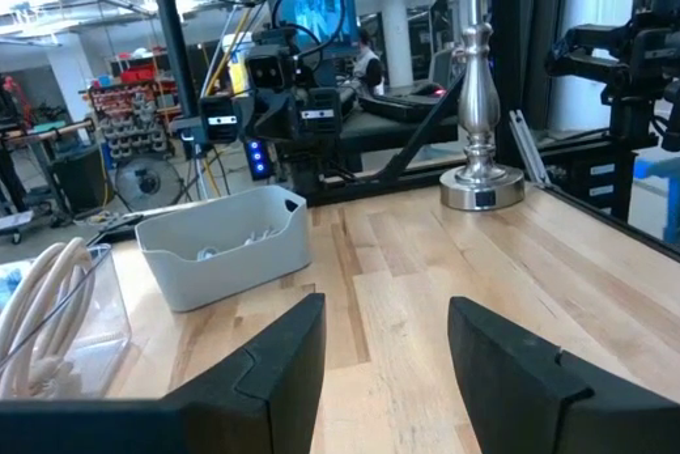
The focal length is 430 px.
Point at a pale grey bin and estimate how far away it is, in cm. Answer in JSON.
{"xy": [216, 224], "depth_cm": 47.1}
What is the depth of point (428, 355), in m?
0.289
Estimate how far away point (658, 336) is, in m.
0.265
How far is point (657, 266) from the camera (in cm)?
32.6
